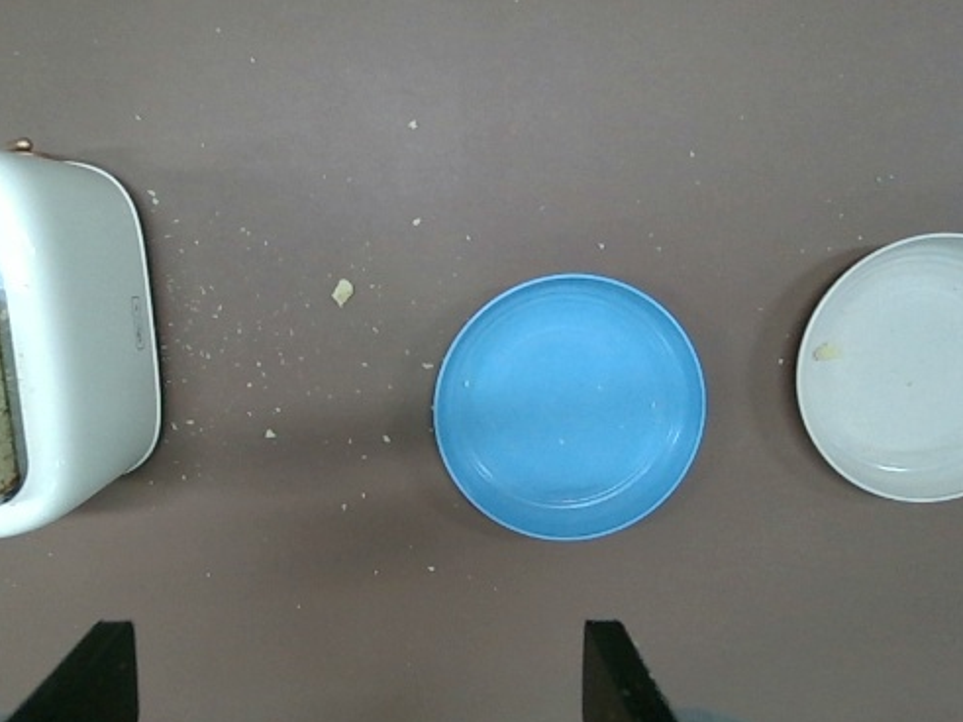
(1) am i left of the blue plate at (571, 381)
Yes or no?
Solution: yes
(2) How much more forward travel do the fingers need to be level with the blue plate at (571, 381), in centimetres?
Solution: 41.2 cm
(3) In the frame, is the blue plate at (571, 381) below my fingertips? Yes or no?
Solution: no
